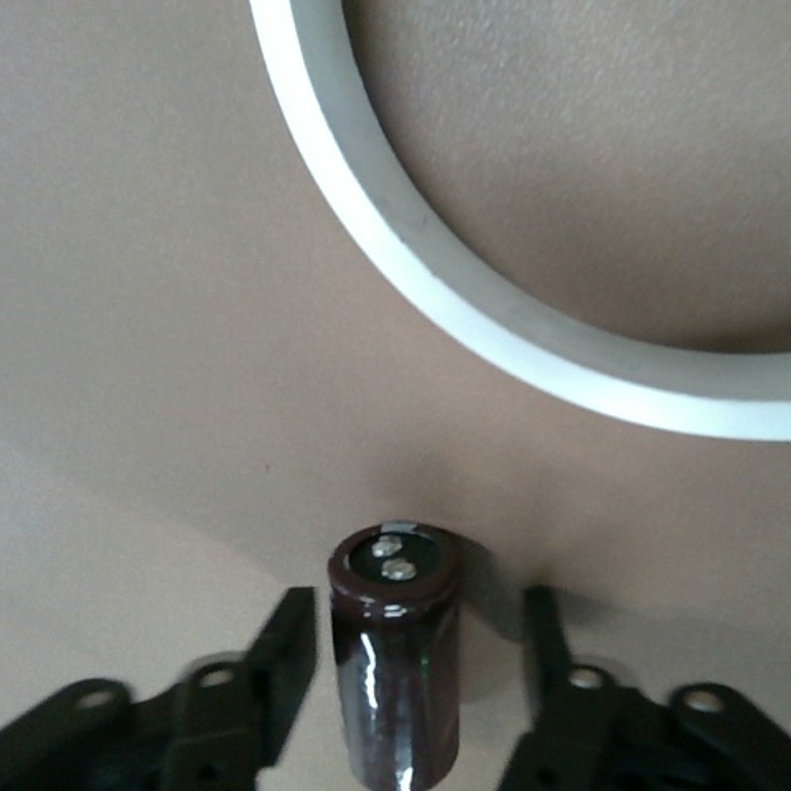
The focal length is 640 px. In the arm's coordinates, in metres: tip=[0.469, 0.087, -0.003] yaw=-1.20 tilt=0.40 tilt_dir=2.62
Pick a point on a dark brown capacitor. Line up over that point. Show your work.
Dark brown capacitor: at (397, 658)
Where the gripper would land: (416, 644)
Offset right in the image: about 0.006 m (as if seen from straight overhead; perspective puts the point's pixel left of the landing spot)
Offset up in the image: about 0.017 m (as if seen from straight overhead; perspective puts the point's pixel below the landing spot)
Image right, in the arm's axes = (cos(yaw), sin(yaw)) = (cos(-1.20), sin(-1.20)) = (0.362, -0.932)
Image up, in the arm's axes = (-sin(yaw), cos(yaw)) = (0.932, 0.362)
Move = offset right * image right + offset up * image up = 0.006 * (0.362, -0.932) + 0.017 * (0.932, 0.362) = (0.018, 0.001) m
New position = tip + move = (0.469, 0.087) + (0.018, 0.001) = (0.487, 0.088) m
Distance to move = sqrt(0.018^2 + 0.001^2) = 0.018 m
Lined up before moving (within 0.02 m)? 0.018 < 0.02, so yes
